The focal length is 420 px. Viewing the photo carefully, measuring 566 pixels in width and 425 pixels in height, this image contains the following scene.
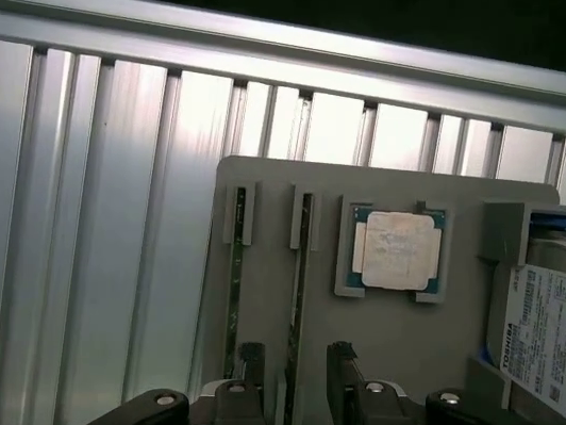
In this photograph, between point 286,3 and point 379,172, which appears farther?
point 286,3

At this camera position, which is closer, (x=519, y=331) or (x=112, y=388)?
(x=519, y=331)

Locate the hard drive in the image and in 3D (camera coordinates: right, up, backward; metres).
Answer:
(565, 339), at (0.124, -0.056, -0.182)

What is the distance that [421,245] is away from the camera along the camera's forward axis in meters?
0.236

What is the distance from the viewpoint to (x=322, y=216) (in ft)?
0.808

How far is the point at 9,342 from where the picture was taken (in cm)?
24.7

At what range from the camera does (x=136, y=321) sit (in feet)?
0.820

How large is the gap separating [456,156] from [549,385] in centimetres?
13.4

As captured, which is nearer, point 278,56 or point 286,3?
point 278,56

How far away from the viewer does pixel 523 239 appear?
214 millimetres

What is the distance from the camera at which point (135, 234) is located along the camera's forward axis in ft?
0.820

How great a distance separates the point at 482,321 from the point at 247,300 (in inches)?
5.61

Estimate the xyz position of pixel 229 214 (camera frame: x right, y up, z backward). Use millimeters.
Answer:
(-29, -1, -224)

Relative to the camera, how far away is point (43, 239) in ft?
0.813

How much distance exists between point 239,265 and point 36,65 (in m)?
0.171

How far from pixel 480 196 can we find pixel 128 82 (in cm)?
22.1

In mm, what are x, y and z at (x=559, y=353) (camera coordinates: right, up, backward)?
(124, -63, -186)

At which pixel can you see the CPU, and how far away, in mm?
[397,250], 235 mm

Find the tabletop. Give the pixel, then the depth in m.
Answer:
(95, 232), 0.249 m

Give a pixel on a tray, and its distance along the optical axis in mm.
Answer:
(415, 348), 250 mm

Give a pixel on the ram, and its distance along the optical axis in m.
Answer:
(299, 284), 0.232 m

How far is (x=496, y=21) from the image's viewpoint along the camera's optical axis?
109.4 cm
